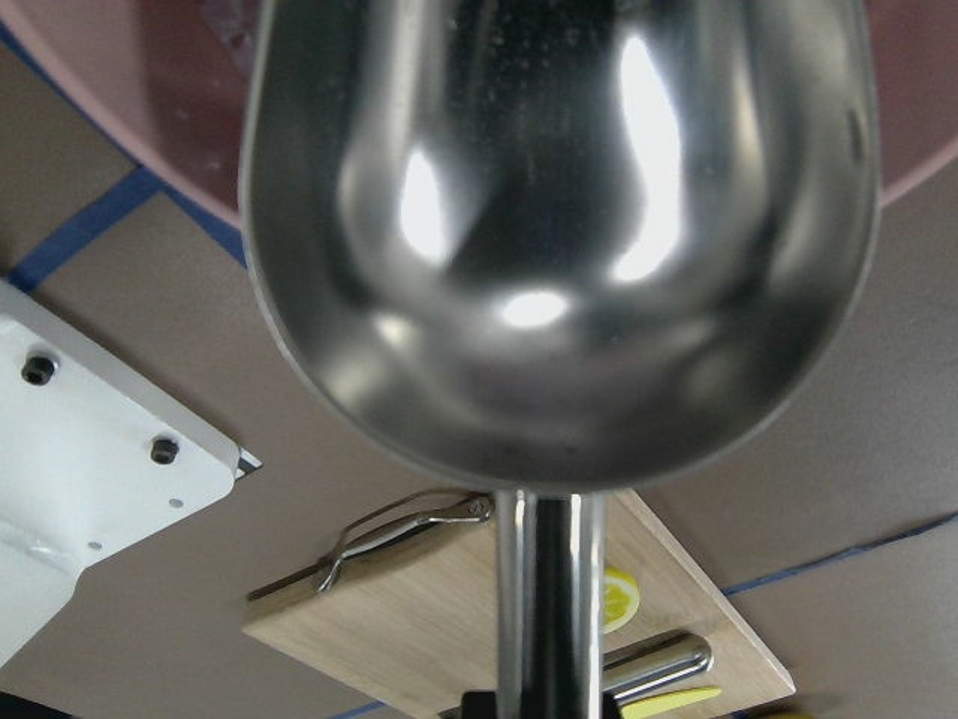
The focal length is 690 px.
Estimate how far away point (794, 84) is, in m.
0.103
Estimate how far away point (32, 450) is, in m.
0.299
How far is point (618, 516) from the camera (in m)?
0.355
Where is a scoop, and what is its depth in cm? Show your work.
Pixel: (560, 232)
Edge pixels: (291, 358), (815, 358)
Size in pixels = 815 - 291 = 524 px
Physical size ≈ 8.2 cm
Distance from the camera = focal length * physical size / size in pixels = 690 * 8.2 / 524 = 10.8 cm
